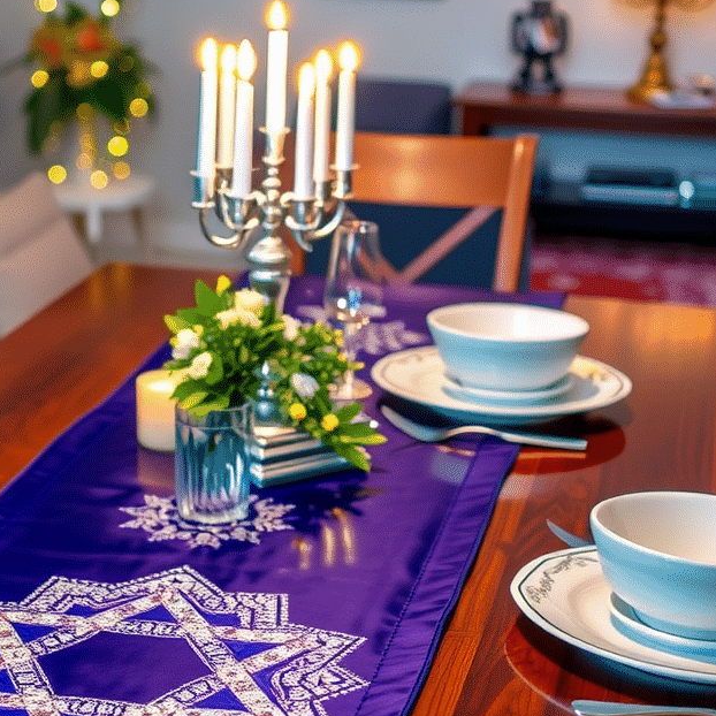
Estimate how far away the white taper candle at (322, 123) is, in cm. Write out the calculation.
Edge pixels: (321, 49), (320, 197)
True size ≈ 16.0 cm
Size in pixels = √((321 - 320)² + (197 - 49)²) = 148 px
Focal length ≈ 1600 px
Distance = focal length × true size / size in pixels = 1600 × 16.0 / 148 = 173.0 cm
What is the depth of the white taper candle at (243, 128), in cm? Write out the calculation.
Edge pixels: (246, 39), (240, 199)
True size ≈ 17.3 cm
Size in pixels = √((246 - 240)² + (199 - 39)²) = 160 px
Distance = focal length × true size / size in pixels = 1600 × 17.3 / 160 = 173.0 cm
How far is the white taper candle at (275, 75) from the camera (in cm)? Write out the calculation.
Edge pixels: (277, 0), (277, 134)
True size ≈ 14.3 cm
Size in pixels = 134 - 0 = 134 px
Distance = focal length × true size / size in pixels = 1600 × 14.3 / 134 = 170.7 cm
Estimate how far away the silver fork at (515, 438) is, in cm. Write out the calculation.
Edge pixels: (381, 412), (586, 448)
True size ≈ 22.9 cm
Size in pixels = √((586 - 381)² + (448 - 412)²) = 208 px
Distance = focal length × true size / size in pixels = 1600 × 22.9 / 208 = 176.2 cm
